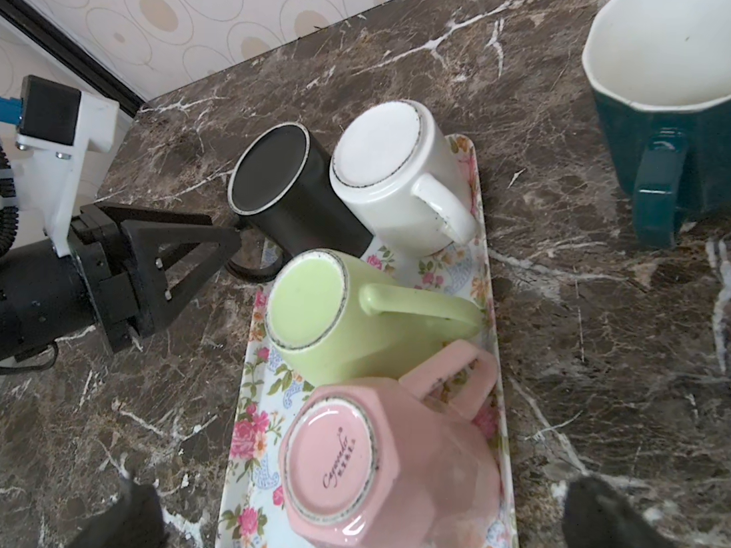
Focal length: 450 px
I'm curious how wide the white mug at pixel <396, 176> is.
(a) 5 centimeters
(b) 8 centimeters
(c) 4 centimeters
(b) 8 centimeters
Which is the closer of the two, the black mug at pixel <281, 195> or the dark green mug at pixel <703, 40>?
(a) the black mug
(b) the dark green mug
(b) the dark green mug
